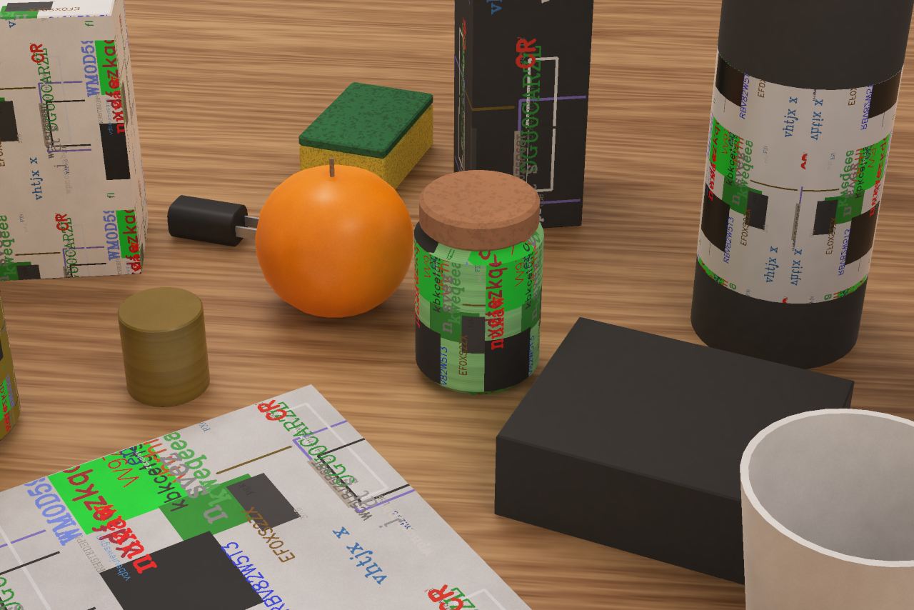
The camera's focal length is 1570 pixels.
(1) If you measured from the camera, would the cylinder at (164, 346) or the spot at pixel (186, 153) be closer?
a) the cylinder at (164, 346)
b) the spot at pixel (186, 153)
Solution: a) the cylinder at (164, 346)
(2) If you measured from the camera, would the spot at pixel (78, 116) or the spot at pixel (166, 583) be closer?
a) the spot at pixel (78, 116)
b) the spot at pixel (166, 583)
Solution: b) the spot at pixel (166, 583)
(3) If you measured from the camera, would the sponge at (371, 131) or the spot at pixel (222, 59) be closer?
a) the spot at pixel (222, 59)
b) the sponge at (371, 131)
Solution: b) the sponge at (371, 131)
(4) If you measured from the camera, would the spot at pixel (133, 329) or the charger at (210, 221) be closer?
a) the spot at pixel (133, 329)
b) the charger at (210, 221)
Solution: a) the spot at pixel (133, 329)
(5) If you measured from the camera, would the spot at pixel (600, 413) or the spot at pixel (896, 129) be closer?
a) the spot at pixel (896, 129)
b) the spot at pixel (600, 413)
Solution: b) the spot at pixel (600, 413)
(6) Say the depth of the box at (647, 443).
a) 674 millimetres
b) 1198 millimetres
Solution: a) 674 millimetres
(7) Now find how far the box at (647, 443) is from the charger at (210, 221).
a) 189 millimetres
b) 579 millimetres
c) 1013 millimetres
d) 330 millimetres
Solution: d) 330 millimetres
